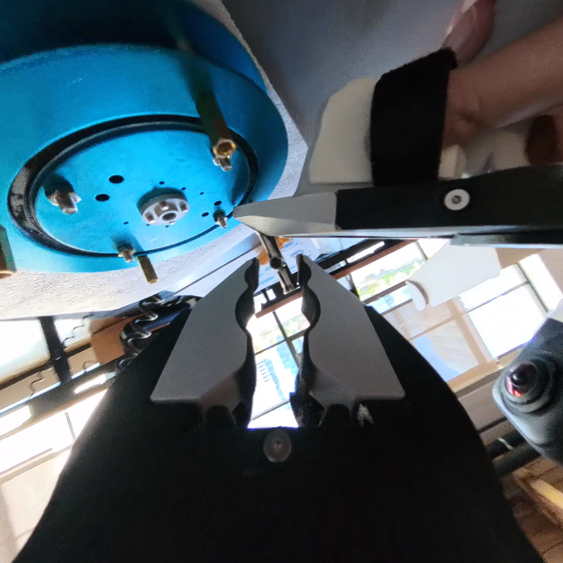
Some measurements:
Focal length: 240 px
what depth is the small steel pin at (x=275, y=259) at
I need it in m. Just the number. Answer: 0.131
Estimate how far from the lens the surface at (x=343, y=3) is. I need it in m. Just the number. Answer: 0.086
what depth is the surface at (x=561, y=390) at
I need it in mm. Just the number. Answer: 89
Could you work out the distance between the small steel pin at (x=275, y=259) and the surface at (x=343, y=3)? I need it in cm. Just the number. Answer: 10.3
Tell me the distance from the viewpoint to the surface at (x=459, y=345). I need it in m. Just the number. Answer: 3.401
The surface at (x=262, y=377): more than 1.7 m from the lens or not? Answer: yep
